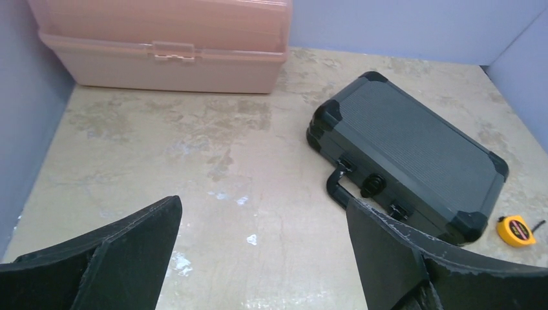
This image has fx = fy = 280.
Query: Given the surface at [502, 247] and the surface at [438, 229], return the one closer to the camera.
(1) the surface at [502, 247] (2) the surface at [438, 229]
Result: (2)
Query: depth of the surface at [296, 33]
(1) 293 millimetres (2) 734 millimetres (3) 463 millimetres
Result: (2)
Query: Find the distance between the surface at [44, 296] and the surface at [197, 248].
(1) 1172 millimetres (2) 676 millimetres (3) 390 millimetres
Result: (3)
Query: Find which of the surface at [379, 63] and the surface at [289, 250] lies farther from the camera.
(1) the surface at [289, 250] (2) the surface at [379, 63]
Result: (2)
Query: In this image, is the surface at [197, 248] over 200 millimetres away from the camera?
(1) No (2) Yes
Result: (2)
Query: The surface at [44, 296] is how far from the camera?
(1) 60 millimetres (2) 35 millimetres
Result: (1)
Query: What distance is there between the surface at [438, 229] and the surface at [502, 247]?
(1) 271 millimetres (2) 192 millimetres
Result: (2)
